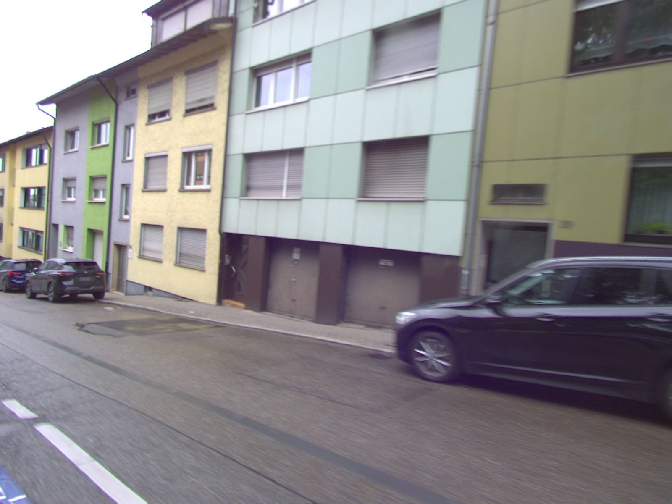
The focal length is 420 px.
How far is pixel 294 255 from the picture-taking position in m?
11.9

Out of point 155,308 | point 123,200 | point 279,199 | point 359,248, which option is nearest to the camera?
point 359,248

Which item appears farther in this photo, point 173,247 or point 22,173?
point 22,173

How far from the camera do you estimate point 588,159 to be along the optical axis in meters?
7.15

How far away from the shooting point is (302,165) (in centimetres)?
1160

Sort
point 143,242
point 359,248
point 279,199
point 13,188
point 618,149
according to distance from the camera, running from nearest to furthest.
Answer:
point 618,149, point 359,248, point 279,199, point 143,242, point 13,188

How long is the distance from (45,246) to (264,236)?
2009 centimetres

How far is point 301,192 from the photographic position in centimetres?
1126

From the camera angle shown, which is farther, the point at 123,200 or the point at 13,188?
the point at 13,188

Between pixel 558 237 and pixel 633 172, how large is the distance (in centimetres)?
143

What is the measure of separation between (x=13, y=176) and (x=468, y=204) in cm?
3654

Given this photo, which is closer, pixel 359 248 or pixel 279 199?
pixel 359 248

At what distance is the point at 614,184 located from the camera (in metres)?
6.92

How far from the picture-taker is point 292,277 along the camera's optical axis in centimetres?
1192

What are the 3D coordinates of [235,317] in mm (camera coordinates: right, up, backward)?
(-2792, -1770, -11458)

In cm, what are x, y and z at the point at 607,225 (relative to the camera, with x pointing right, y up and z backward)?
(438, 42, -699)

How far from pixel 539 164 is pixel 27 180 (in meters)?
32.5

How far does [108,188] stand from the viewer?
19.3 meters

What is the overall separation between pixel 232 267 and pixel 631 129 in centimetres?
1086

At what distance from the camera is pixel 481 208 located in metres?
8.26

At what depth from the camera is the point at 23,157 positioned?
29113 millimetres

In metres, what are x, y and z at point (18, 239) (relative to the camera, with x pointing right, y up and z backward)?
(-23.04, 0.88, -29.30)

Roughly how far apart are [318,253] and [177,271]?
6768mm
